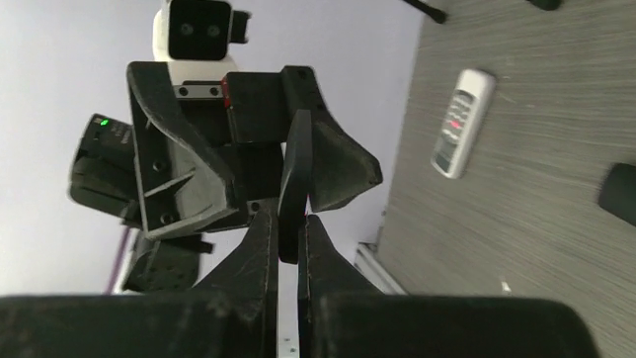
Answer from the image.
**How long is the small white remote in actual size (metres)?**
Approximately 0.133 meters

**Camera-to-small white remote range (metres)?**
Approximately 0.502 meters

